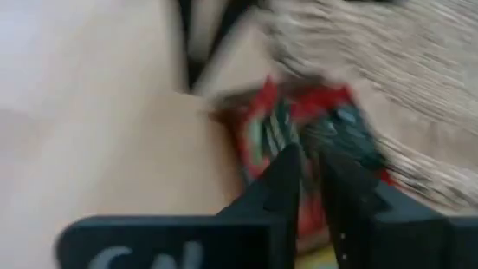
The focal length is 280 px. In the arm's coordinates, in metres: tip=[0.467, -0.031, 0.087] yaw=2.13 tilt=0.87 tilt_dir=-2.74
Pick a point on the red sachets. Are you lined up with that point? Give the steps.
Red sachets: pixel (286, 130)
Going straight down, the gripper lands at: (267, 203)
Error right in the image ≈ 0.001 m
Error up in the image ≈ 0.028 m
Image right, in the arm's axes = (cos(yaw), sin(yaw)) = (cos(2.13), sin(2.13)) = (-0.531, 0.848)
Image up, in the arm's axes = (-sin(yaw), cos(yaw)) = (-0.848, -0.531)
Move = error right × image right + error up × image up = 0.001 × (-0.531, 0.848) + 0.028 × (-0.848, -0.531) = (-0.024, -0.014) m
Goal = tip + move = (0.467, -0.031) + (-0.024, -0.014) = (0.443, -0.045) m
Distance to move = √((-0.024)² + (-0.014)²) = 0.028 m
Lined up (within 0.02 m)? 0.028 ≥ 0.02, so no
